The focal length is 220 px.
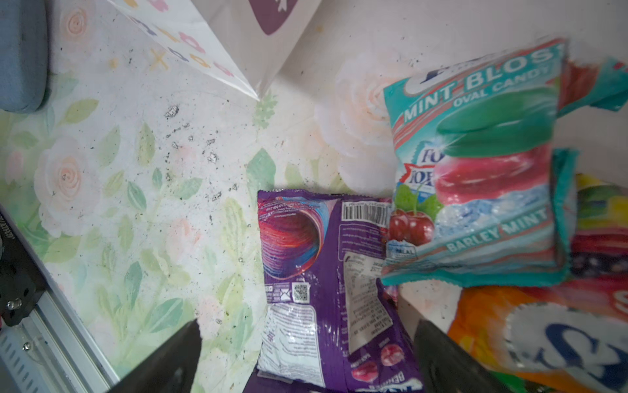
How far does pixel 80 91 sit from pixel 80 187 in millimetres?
108

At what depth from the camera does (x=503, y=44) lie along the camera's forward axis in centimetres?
16.8

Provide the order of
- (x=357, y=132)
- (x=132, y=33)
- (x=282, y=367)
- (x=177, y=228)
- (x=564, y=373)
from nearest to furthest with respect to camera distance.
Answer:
(x=564, y=373)
(x=282, y=367)
(x=357, y=132)
(x=177, y=228)
(x=132, y=33)

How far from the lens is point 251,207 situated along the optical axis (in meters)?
0.21

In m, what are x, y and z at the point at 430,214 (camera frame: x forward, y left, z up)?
(0.119, -0.067, -0.003)

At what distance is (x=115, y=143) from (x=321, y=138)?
235 mm

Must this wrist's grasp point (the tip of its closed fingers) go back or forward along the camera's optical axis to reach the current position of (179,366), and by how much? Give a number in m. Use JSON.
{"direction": "back", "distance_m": 0.017}

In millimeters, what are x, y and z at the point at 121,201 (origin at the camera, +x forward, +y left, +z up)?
(244, 207, 7)

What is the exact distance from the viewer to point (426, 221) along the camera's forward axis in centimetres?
12.1

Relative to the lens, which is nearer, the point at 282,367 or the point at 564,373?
the point at 564,373

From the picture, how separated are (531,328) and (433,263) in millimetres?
45

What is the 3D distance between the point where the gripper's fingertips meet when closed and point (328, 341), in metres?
0.05

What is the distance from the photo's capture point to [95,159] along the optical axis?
255 mm

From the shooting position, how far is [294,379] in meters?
0.16

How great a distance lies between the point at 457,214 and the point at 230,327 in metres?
0.21

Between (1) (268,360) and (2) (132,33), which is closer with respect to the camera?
(1) (268,360)

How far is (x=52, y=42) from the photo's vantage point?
27.5 cm

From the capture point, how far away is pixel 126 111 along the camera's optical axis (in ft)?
0.81

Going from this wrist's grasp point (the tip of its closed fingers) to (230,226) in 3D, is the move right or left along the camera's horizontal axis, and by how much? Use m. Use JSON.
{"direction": "left", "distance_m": 0.074}

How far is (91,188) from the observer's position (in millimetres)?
255

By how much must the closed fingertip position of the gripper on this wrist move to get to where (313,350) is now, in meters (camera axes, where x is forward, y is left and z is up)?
(0.044, -0.005, -0.033)

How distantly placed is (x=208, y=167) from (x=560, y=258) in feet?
0.83

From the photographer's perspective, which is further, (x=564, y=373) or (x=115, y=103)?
(x=115, y=103)

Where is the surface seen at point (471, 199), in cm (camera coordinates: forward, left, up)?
(10.6, -7.9, 0.4)

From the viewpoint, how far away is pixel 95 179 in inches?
9.99

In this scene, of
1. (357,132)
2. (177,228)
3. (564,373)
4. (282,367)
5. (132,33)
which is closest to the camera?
(564,373)

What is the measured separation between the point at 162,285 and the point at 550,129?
12.09 inches
